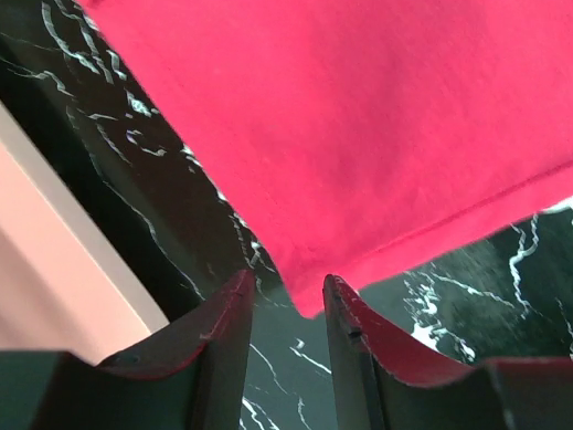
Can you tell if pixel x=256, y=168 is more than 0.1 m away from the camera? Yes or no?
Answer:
yes
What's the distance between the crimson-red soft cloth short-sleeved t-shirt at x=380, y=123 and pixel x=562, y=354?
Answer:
0.127 m
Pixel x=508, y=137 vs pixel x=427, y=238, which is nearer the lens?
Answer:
pixel x=508, y=137
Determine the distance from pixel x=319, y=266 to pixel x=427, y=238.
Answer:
0.054 m
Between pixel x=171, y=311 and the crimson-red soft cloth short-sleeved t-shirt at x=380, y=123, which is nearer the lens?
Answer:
the crimson-red soft cloth short-sleeved t-shirt at x=380, y=123
